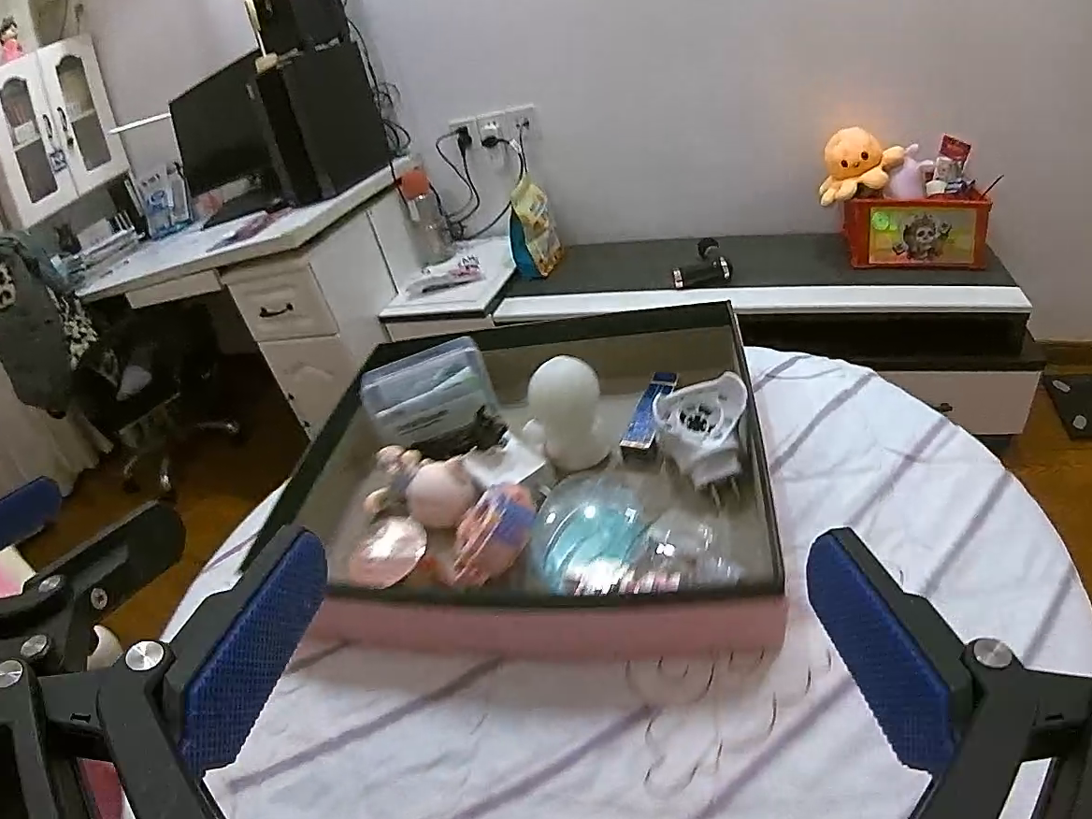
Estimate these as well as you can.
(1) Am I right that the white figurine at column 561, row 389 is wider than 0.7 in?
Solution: yes
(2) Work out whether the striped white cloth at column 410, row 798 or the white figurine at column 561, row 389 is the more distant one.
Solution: Looks like the white figurine.
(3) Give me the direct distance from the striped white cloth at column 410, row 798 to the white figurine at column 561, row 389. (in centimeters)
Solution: I get 23.2 cm.
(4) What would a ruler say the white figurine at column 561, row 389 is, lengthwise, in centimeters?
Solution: 7.0 cm or so.
